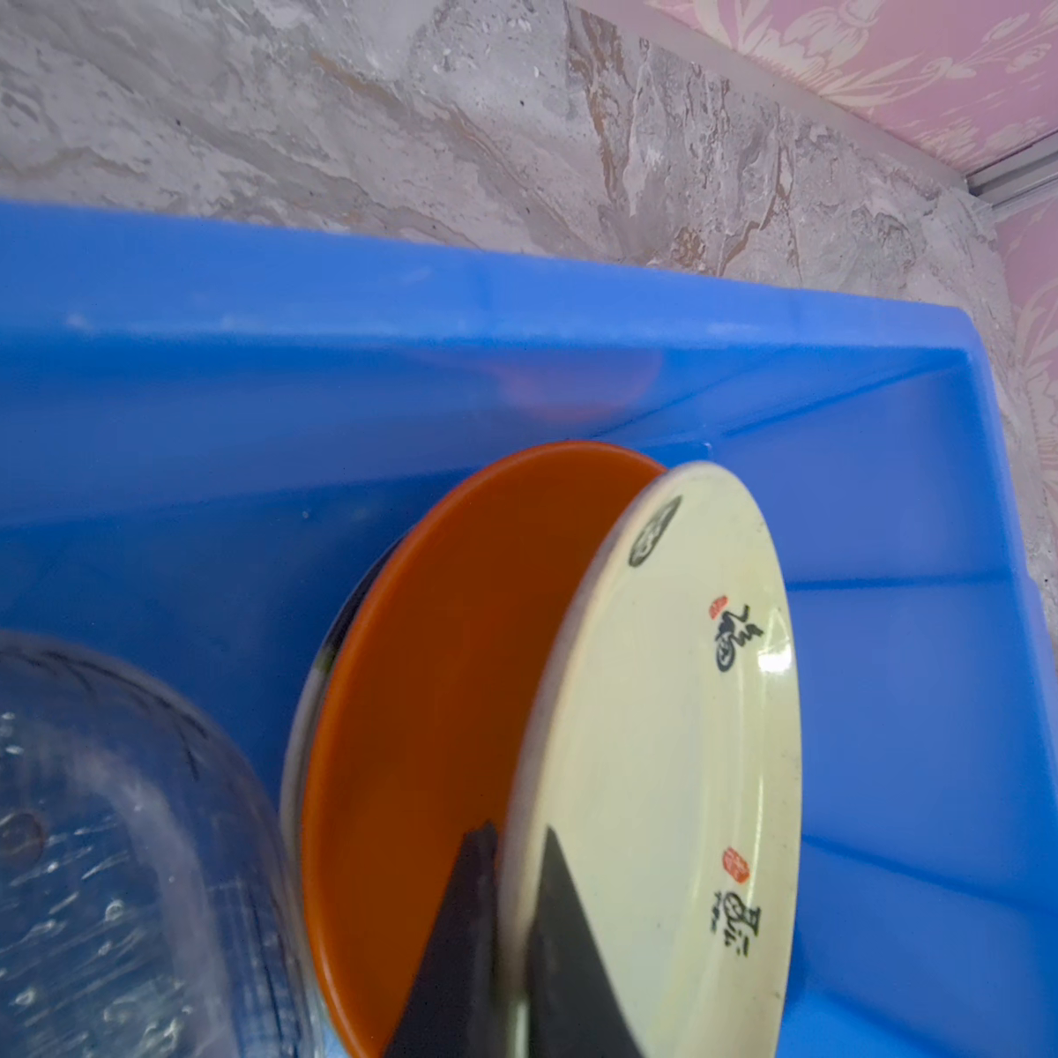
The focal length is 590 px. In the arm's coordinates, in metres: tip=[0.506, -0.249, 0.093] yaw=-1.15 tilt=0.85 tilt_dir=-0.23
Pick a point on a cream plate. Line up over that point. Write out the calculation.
Cream plate: pixel (669, 732)
Where the gripper would land: (362, 774)
Offset right in the image ≈ 0.065 m
Offset up in the image ≈ 0.009 m
Image right, in the arm's axes = (cos(yaw), sin(yaw)) = (cos(-1.15), sin(-1.15)) = (0.408, -0.913)
Image up, in the arm's axes = (-sin(yaw), cos(yaw)) = (0.913, 0.408)
Move = offset right · image right + offset up · image up = 0.065 · (0.408, -0.913) + 0.009 · (0.913, 0.408) = (0.035, -0.056) m
Goal = tip + move = (0.506, -0.249) + (0.035, -0.056) = (0.541, -0.305) m
Distance to move = √(0.035² + (-0.056)²) = 0.066 m
Already lined up (within 0.02 m)? 0.066 ≥ 0.02, so no
